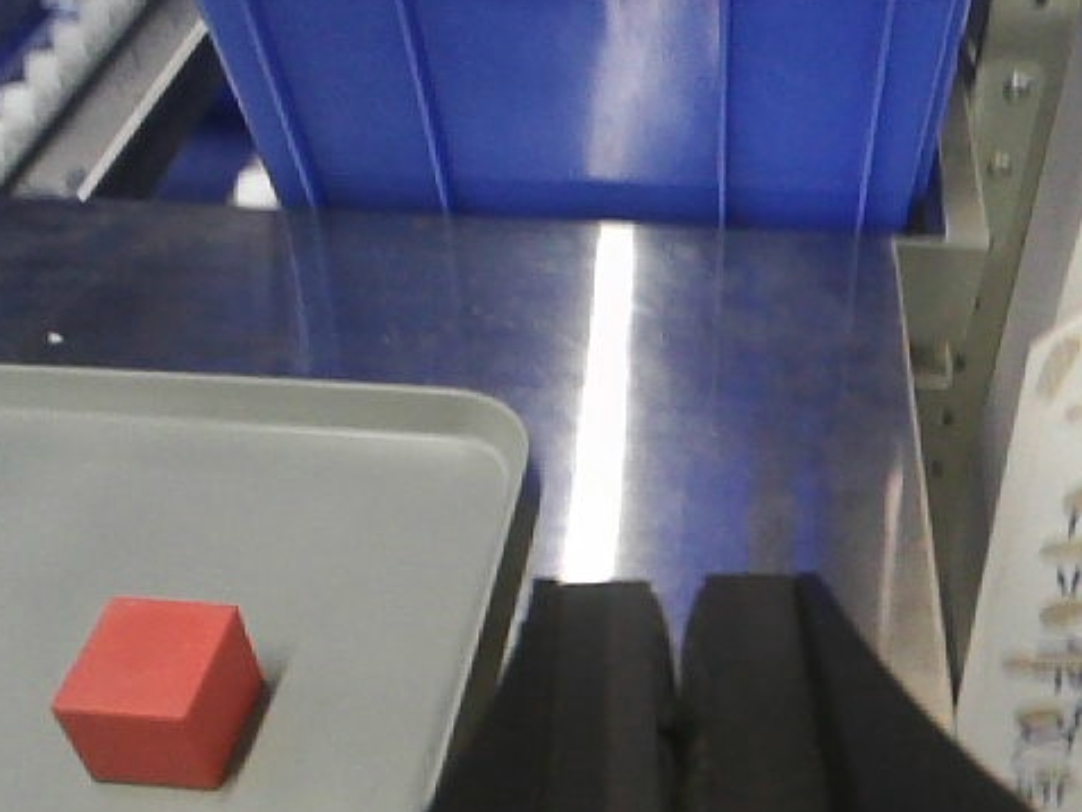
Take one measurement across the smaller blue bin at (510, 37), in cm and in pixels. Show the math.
Real size ≈ 32.4 cm
Endpoints: (216, 37), (958, 37)
Apparent size = 958 - 216 = 742 px
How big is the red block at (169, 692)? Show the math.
Real size ≈ 5.1 cm
Endpoints: (64, 684), (258, 700)
Apparent size = sqrt((258 - 64)^2 + (700 - 684)^2) = 195 px
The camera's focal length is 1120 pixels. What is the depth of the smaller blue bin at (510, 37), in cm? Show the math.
Depth = focal length * real size / apparent size = 1120 * 32.4 / 742 = 48.9 cm
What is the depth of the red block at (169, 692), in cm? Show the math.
Depth = focal length * real size / apparent size = 1120 * 5.1 / 195 = 29.3 cm
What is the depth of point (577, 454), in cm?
41.2
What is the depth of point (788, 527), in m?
0.384
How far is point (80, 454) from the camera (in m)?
0.405
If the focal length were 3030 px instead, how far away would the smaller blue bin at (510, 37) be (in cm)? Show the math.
Depth = focal length * real size / apparent size = 3030 * 32.4 / 742 = 132.3 cm
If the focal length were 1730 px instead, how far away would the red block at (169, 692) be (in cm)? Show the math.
Depth = focal length * real size / apparent size = 1730 * 5.1 / 195 = 45.2 cm
